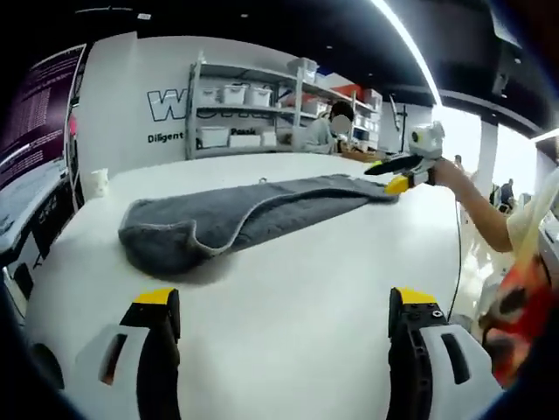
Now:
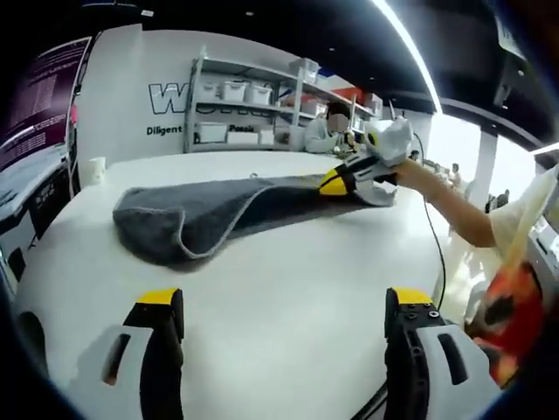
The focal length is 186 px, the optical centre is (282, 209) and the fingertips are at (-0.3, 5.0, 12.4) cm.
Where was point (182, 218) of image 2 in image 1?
[193, 230]
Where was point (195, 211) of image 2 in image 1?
[204, 223]
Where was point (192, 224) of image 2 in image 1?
[205, 238]
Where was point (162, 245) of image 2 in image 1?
[173, 260]
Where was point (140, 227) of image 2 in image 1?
[148, 242]
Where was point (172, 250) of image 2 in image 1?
[182, 265]
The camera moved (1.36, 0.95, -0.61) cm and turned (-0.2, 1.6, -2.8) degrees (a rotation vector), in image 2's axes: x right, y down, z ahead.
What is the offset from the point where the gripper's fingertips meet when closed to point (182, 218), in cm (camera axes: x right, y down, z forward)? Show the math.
Match in image 1: (193, 230)
Lens distortion: small
Without the rotation = (193, 230) rotated by (0.2, -1.6, 2.8) degrees = (186, 225)
Disparity in y = 225 - 218 = 7 px, too small to triangulate
Depth ≈ 20.5 cm
Right of the camera ≈ -12.3 cm
Down from the camera ≈ 1.1 cm
From the fingertips = (right, down, depth) - fingertips = (-12.3, 1.1, 20.5) - (-0.3, 5.0, 12.4) = (-12.0, -3.9, 8.1) cm
Would closing now pinch that exact spot? no
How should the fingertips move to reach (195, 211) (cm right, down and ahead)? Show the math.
Match in image 1: (204, 223)
Lens distortion: small
Without the rotation = (204, 223) rotated by (0.2, -1.6, 2.8) degrees = (197, 219)
Disparity in y = 219 - 211 = 8 px, too small to triangulate
Depth ≈ 28.1 cm
Right of the camera ≈ -14.4 cm
Down from the camera ≈ 0.3 cm
From the fingertips = (right, down, depth) - fingertips = (-14.4, 0.3, 28.1) - (-0.3, 5.0, 12.4) = (-14.1, -4.7, 15.7) cm
Would closing now pinch that exact spot? no
